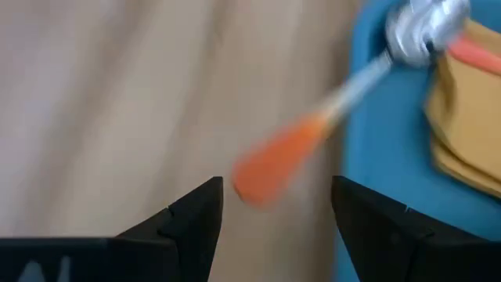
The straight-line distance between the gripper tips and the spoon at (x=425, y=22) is 145 mm.
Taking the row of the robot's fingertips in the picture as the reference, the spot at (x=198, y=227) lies below it.
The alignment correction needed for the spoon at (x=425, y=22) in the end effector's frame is 99 mm to the right and 71 mm up.
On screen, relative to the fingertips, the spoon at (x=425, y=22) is higher.
